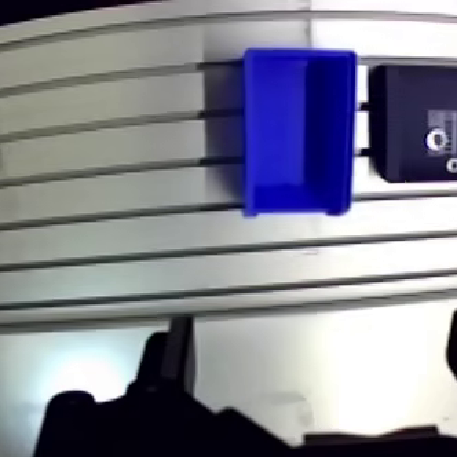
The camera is 21.8 in above the table.
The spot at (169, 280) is 0.0 in above the table.
